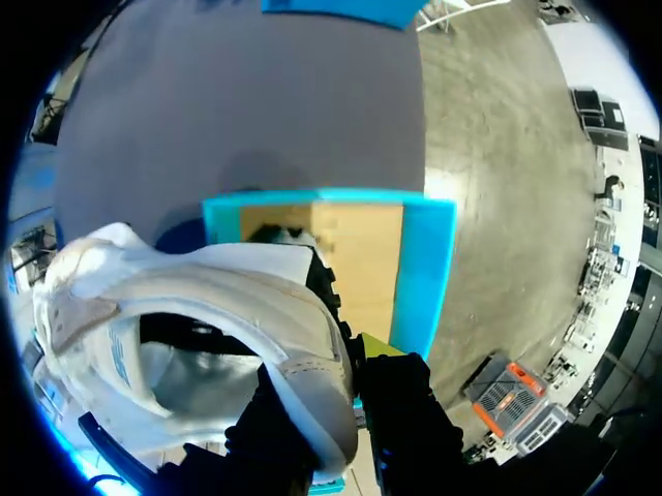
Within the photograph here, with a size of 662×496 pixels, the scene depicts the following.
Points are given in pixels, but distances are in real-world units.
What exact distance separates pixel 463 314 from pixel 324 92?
198.0cm

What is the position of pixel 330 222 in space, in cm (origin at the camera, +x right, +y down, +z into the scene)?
(-2.5, -5.2, 35.8)

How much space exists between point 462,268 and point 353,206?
1.491 m

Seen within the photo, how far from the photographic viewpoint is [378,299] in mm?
428

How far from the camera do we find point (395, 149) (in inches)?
13.98

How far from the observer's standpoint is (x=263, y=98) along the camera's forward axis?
271 mm

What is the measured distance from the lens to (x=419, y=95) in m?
0.331

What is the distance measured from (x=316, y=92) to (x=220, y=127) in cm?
16.8

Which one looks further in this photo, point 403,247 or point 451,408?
point 451,408

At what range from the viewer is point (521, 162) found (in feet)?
4.681

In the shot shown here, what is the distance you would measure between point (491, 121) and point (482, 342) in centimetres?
227.0

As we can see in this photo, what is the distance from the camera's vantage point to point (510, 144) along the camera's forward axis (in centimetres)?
133.1

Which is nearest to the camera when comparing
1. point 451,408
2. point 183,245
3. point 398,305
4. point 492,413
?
point 183,245

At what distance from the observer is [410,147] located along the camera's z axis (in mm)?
360

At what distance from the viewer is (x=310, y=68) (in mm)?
271

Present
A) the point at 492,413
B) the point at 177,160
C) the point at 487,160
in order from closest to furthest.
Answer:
the point at 177,160, the point at 487,160, the point at 492,413

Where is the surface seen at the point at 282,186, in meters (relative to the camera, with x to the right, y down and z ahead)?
(-0.100, -0.108, 0.327)

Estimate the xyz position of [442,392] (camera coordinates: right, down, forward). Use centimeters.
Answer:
(120.7, 172.5, 212.5)

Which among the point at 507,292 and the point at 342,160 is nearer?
the point at 342,160

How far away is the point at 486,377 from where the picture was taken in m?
1.994

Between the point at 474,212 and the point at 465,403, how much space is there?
125.81 inches

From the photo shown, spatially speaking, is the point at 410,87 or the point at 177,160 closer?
the point at 177,160

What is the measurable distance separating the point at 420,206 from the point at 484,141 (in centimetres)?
154.1
